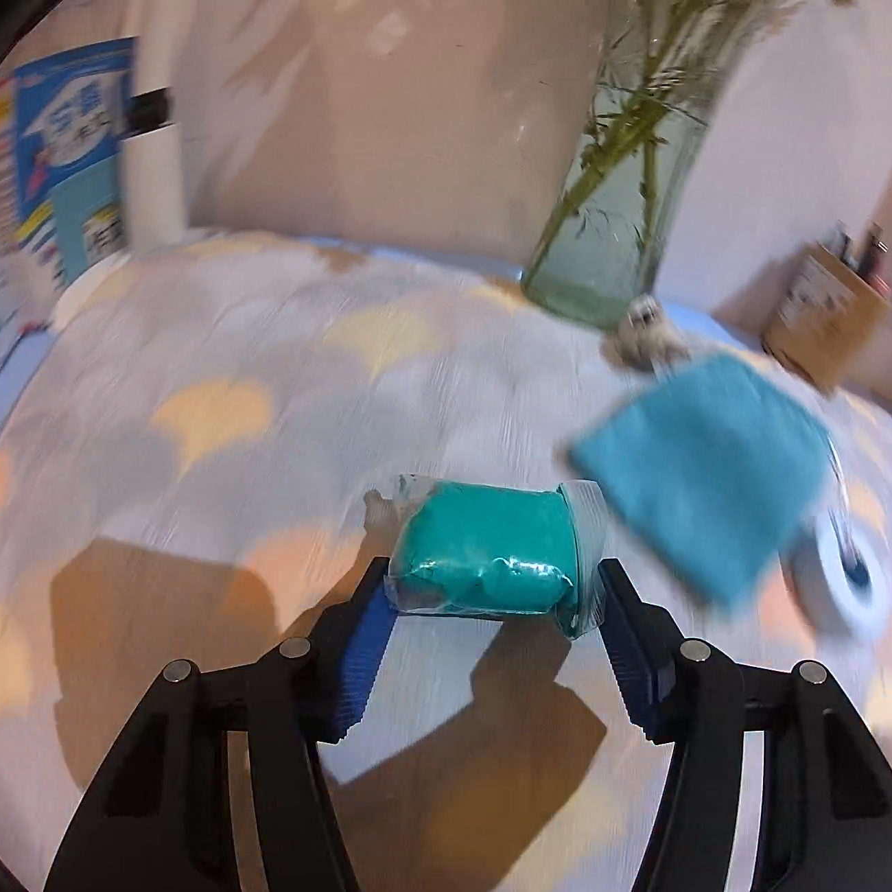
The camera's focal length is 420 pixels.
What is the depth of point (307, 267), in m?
0.223
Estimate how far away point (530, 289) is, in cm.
26.2
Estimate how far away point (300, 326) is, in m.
0.188
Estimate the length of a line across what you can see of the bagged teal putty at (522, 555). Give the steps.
Actual size ≈ 5.3 cm
Opposite edges: (394, 549), (598, 560)
Size in the image = √((598 - 394)² + (560 - 549)²) = 204 px
